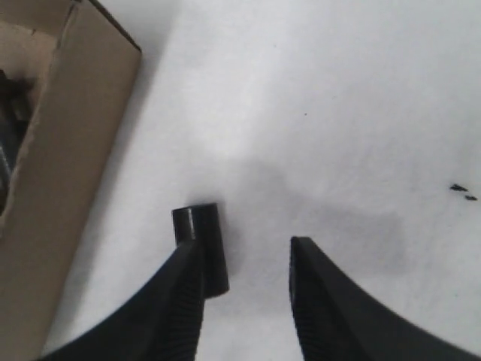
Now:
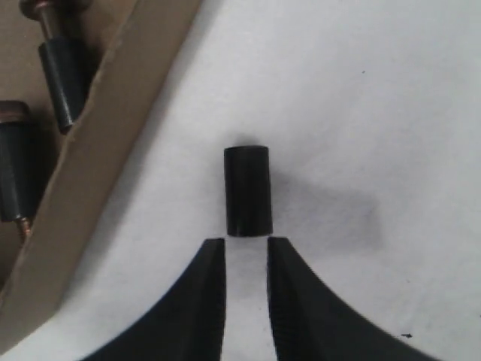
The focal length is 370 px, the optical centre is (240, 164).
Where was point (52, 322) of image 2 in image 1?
out of view
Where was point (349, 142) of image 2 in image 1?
[303, 179]
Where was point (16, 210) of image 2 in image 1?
out of view
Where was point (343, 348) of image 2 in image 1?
on the gripper
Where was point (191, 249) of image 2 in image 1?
hidden
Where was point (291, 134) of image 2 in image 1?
[242, 179]
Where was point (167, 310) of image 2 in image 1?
on the gripper
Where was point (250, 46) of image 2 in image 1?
[192, 98]
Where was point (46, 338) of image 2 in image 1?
out of view
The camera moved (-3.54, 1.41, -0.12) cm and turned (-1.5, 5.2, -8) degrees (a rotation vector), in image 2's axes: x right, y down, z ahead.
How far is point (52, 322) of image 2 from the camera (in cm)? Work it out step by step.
Match in image 1: out of view, so can't triangulate
Estimated depth ≈ 14.7 cm
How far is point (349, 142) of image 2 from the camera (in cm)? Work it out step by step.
Match in image 1: (303, 179)
Lens distortion: small
Without the rotation = (303, 179) rotated by (1.5, -5.2, 8) degrees = (267, 175)
Shift in x = 267 - 349 = -82 px
Pixels from centre = 267 - 240 = 27 px
Depth = (focal length × move right - pixels from centre × move ahead) / shift = (370 × (-3.54) - 27 × (-0.12)) / (-82) = (-1309.8 - (-3.24)) / (-82) = -1306.56 / (-82) = 15.9 cm
